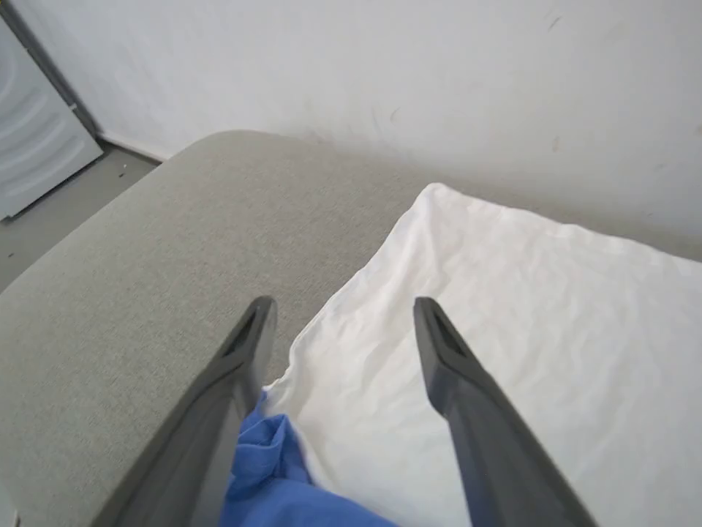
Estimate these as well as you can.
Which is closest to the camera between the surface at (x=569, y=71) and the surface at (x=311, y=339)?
the surface at (x=311, y=339)
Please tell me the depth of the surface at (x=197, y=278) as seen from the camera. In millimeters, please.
approximately 351 millimetres
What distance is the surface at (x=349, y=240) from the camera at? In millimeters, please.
approximately 351 millimetres
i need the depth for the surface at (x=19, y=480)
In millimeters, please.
approximately 287 millimetres
